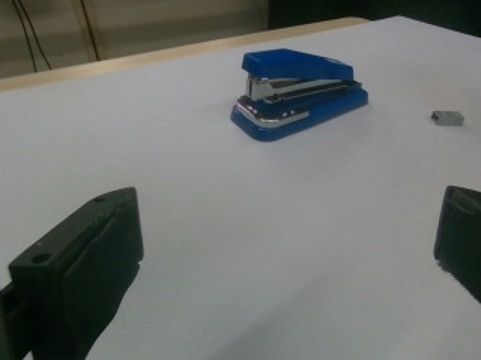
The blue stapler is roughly 2.5 inches across.
